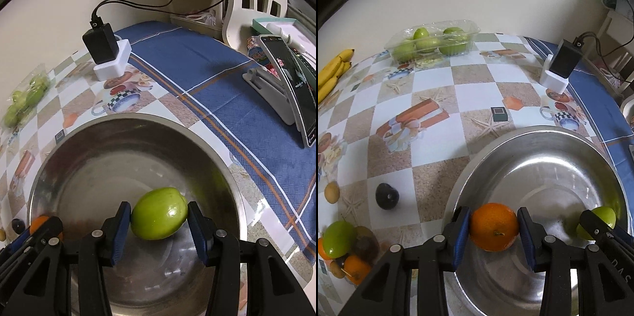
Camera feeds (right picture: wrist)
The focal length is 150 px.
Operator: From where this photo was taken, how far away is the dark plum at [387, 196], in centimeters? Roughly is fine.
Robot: Roughly 13 cm
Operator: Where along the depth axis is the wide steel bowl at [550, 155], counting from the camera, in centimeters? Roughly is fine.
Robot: Roughly 17 cm
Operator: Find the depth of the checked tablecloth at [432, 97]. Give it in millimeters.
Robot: Roughly 203 mm
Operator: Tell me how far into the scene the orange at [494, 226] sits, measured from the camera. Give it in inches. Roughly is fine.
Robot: Roughly 4 in
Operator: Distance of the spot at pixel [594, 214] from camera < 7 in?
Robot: Yes
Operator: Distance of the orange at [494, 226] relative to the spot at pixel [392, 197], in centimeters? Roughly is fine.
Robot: Roughly 10 cm
